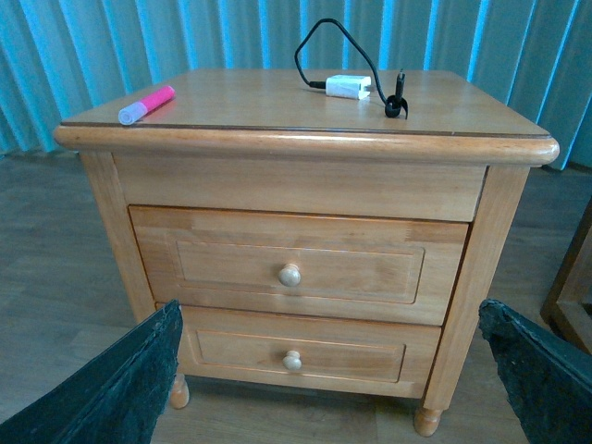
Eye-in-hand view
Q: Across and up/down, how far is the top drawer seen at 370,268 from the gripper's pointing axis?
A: 7.5 cm right, 18.2 cm down
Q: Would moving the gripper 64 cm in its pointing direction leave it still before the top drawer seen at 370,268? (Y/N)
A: N
